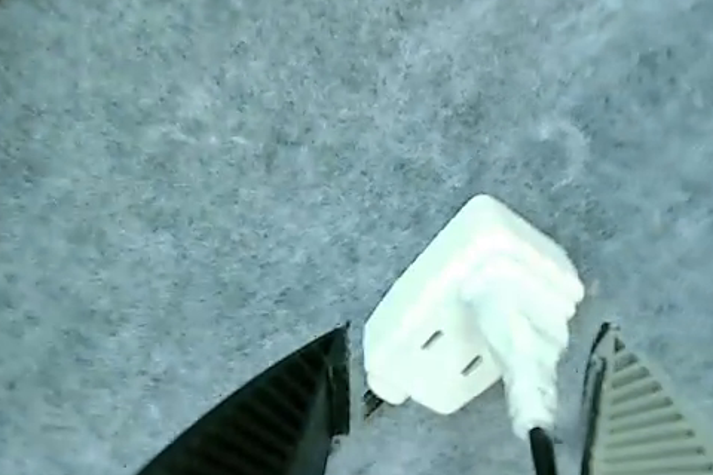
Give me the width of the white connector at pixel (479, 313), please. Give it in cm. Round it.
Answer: About 4 cm.
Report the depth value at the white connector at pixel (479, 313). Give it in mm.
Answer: About 143 mm.
